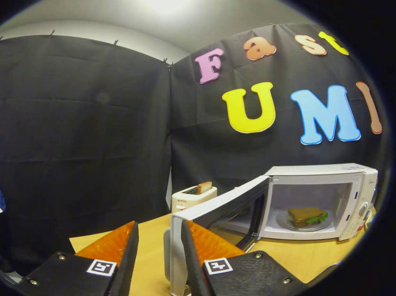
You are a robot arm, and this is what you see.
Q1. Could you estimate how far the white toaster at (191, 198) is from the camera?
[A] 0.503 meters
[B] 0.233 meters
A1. A

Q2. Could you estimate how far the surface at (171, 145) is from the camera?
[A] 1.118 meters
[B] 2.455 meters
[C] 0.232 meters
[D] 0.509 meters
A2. A

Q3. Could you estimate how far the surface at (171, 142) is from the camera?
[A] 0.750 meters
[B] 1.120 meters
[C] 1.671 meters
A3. B

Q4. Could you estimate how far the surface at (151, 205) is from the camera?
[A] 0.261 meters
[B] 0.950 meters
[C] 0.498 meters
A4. B

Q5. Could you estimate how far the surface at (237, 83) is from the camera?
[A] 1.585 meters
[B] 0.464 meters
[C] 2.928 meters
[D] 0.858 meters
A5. D

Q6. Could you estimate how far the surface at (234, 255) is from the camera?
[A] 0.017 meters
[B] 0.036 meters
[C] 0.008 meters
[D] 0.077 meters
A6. D

